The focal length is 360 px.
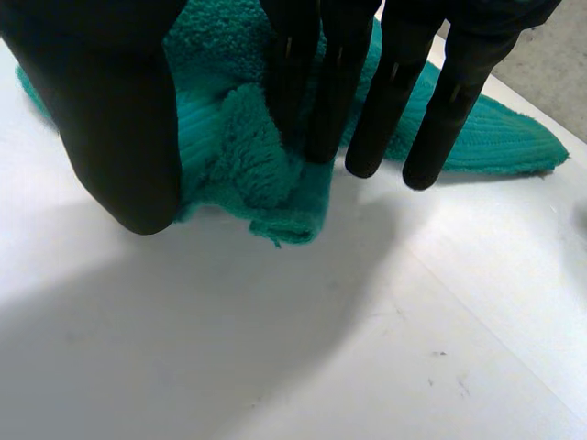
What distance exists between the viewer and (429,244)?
0.566 ft

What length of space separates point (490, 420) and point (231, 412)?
9.0cm

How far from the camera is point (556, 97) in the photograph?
53.9 centimetres

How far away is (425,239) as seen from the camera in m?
0.173

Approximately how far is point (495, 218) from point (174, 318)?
201mm

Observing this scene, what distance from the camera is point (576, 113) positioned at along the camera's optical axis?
52.9cm

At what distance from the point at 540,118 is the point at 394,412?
55.3 cm

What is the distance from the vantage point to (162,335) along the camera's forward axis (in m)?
0.093

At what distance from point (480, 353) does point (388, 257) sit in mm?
50

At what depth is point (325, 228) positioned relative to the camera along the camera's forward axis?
0.485 ft

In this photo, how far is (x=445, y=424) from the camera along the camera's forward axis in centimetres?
11.2

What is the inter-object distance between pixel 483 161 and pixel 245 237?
0.667 ft

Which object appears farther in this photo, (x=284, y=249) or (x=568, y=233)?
(x=568, y=233)

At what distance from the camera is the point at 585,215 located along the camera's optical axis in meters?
0.294

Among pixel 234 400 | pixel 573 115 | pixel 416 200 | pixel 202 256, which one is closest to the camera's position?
pixel 234 400

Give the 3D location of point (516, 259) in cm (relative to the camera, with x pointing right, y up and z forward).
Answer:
(12.5, -2.4, 19.8)

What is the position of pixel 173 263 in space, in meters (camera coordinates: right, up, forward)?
(-0.035, -0.014, 0.109)

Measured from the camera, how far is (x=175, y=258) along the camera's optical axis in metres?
0.110

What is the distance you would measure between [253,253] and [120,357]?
0.168 feet

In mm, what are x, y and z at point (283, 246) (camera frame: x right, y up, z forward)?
(-2, -11, 131)

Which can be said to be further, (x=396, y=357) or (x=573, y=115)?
(x=573, y=115)

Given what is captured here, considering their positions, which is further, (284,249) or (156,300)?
(284,249)

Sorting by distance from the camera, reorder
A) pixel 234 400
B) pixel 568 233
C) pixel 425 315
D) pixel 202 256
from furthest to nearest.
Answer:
1. pixel 568 233
2. pixel 425 315
3. pixel 202 256
4. pixel 234 400
